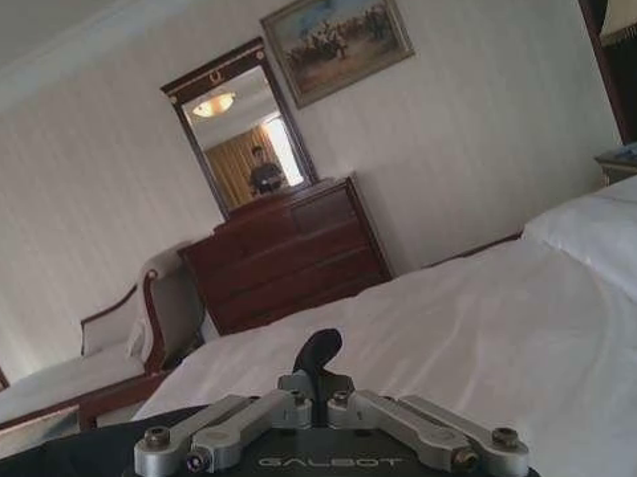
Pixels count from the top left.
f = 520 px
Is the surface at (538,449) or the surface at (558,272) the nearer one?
the surface at (538,449)
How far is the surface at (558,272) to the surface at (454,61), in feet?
8.1 feet
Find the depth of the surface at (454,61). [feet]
10.7 feet
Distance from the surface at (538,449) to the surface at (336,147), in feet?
9.7 feet
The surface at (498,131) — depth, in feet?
10.9 feet
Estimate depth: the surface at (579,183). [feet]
10.9 feet
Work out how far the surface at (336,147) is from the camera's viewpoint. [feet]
11.3 feet
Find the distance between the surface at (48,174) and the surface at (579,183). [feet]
11.8 feet
